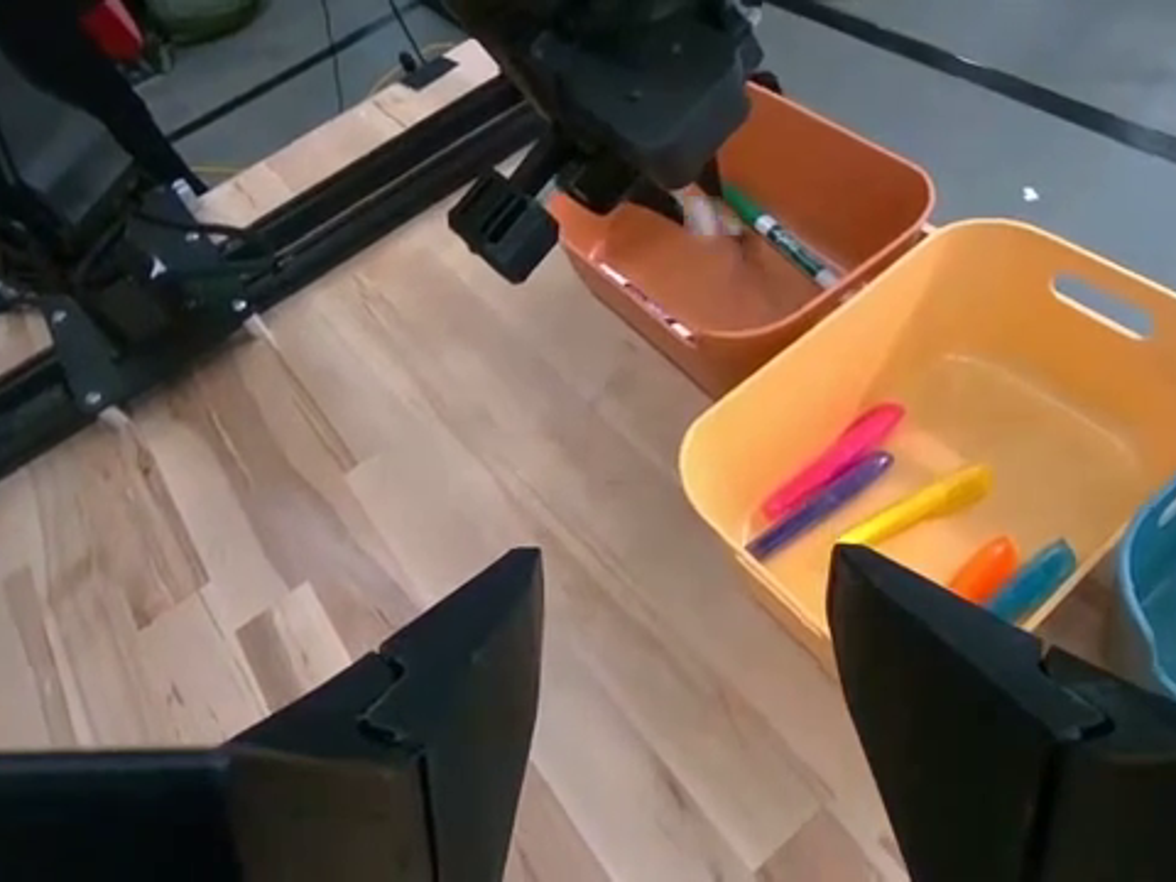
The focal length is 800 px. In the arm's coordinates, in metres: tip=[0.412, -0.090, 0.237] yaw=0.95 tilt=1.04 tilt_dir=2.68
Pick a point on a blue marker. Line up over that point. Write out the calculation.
Blue marker: at (863, 474)
Going straight down, the gripper lands at: (814, 878)
Offset right in the picture ≈ 0.048 m
Offset up in the picture ≈ 0.167 m
Picture right, in the arm's axes = (cos(yaw), sin(yaw)) = (cos(0.95), sin(0.95)) = (0.582, 0.813)
Picture up, in the arm's axes = (-sin(yaw), cos(yaw)) = (-0.813, 0.582)
Move = offset right · picture right + offset up · picture up = 0.048 · (0.582, 0.813) + 0.167 · (-0.813, 0.582) = (-0.108, 0.136) m
Target = tip + move = (0.412, -0.090) + (-0.108, 0.136) = (0.304, 0.046) m
Distance to move = √((-0.108)² + 0.136²) = 0.174 m
Lined up before the move (within 0.02 m)? 0.174 ≥ 0.02, so no
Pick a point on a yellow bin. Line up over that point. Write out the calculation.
Yellow bin: at (1076, 388)
Going straight down, the gripper lands at: (814, 878)
Offset right in the picture ≈ 0.152 m
Offset up in the picture ≈ 0.198 m
Picture right, in the arm's axes = (cos(yaw), sin(yaw)) = (cos(0.95), sin(0.95)) = (0.582, 0.813)
Picture up, in the arm's axes = (-sin(yaw), cos(yaw)) = (-0.813, 0.582)
Move = offset right · picture right + offset up · picture up = 0.152 · (0.582, 0.813) + 0.198 · (-0.813, 0.582) = (-0.073, 0.239) m
Target = tip + move = (0.412, -0.090) + (-0.073, 0.239) = (0.339, 0.149) m
Distance to move = √((-0.073)² + 0.239²) = 0.250 m
Lined up before the move (within 0.02 m)? 0.250 ≥ 0.02, so no
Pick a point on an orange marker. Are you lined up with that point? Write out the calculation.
Orange marker: at (983, 574)
Going straight down, the gripper lands at: (814, 878)
Offset right in the picture ≈ 0.088 m
Offset up in the picture ≈ 0.111 m
Picture right, in the arm's axes = (cos(yaw), sin(yaw)) = (cos(0.95), sin(0.95)) = (0.582, 0.813)
Picture up, in the arm's axes = (-sin(yaw), cos(yaw)) = (-0.813, 0.582)
Move = offset right · picture right + offset up · picture up = 0.088 · (0.582, 0.813) + 0.111 · (-0.813, 0.582) = (-0.039, 0.136) m
Target = tip + move = (0.412, -0.090) + (-0.039, 0.136) = (0.373, 0.046) m
Distance to move = √((-0.039)² + 0.136²) = 0.141 m
Lined up (within 0.02 m)? 0.141 ≥ 0.02, so no
